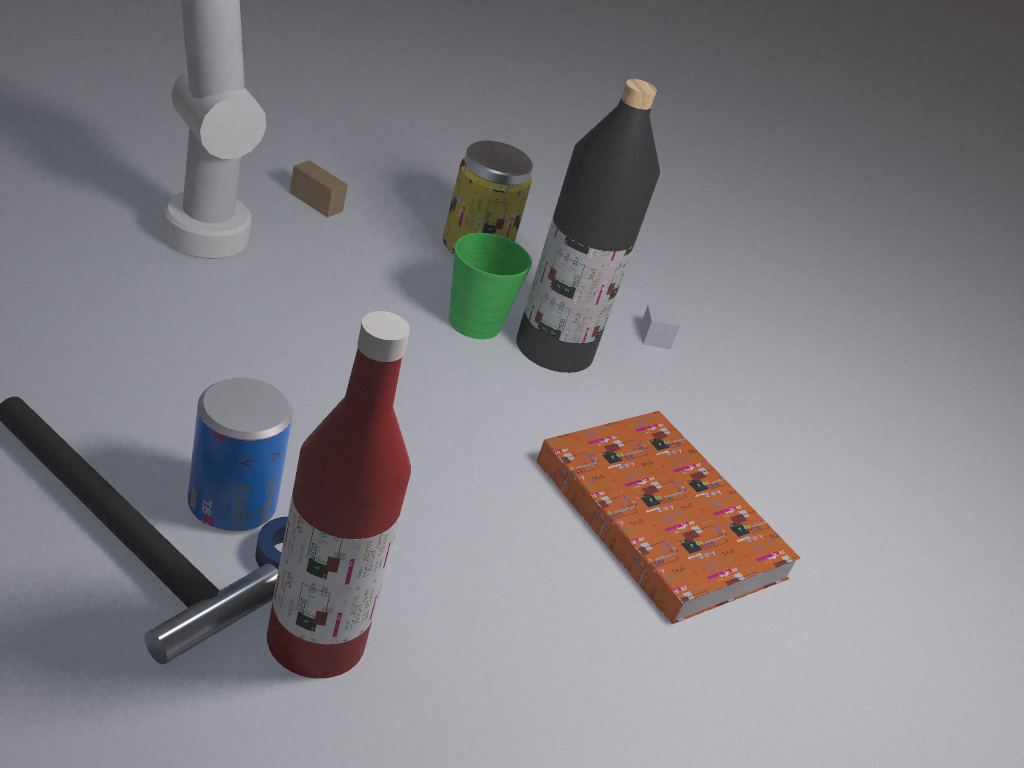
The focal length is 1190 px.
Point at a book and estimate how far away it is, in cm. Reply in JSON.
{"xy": [666, 514], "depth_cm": 108.4}
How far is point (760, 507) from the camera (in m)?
1.17
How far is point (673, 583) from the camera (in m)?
1.02
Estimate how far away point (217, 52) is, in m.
1.14
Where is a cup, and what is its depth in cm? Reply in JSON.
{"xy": [484, 291], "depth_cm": 123.0}
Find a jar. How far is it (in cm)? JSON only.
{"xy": [489, 192], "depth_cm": 133.0}
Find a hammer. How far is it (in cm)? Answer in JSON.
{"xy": [144, 543], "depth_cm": 91.7}
